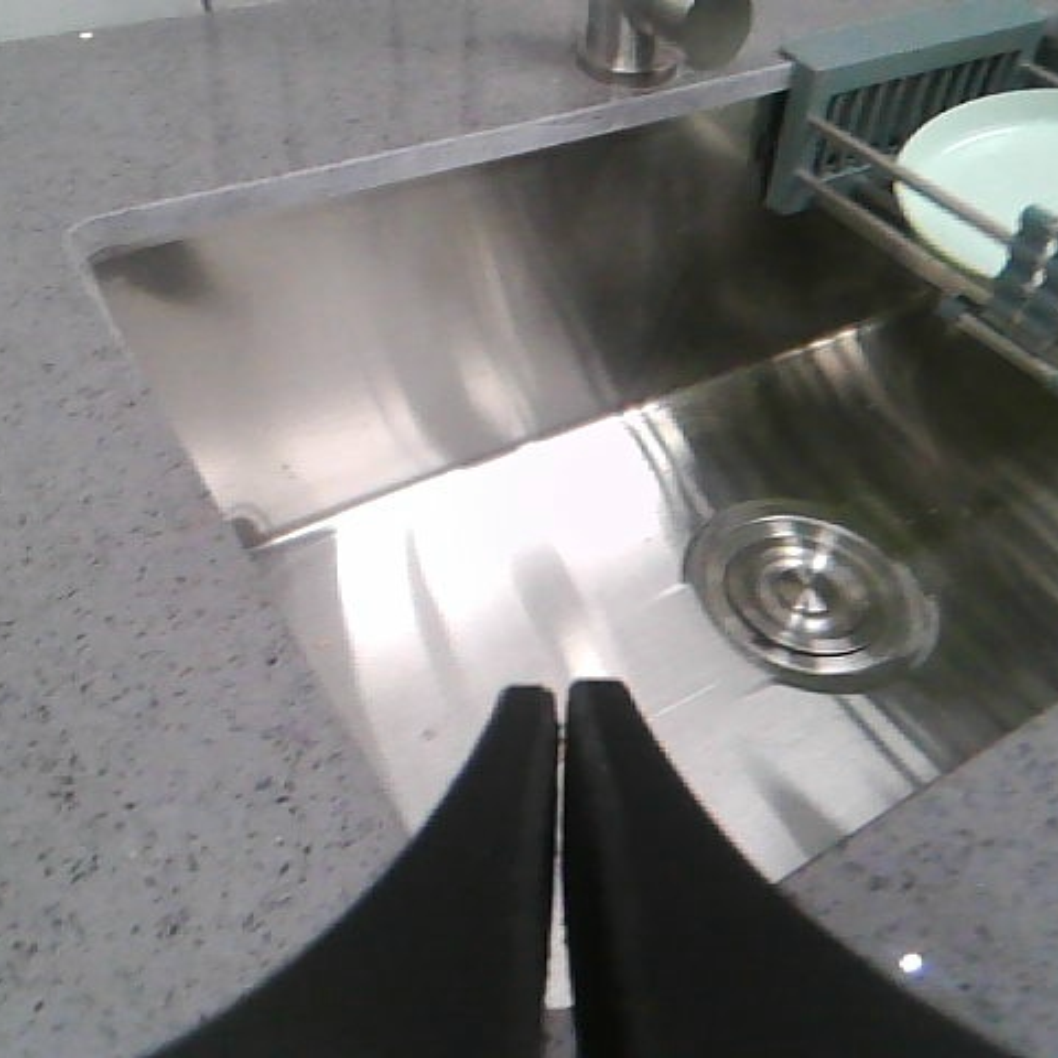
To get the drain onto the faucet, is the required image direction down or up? up
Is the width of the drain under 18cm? Yes
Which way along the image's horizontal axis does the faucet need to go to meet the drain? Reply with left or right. right
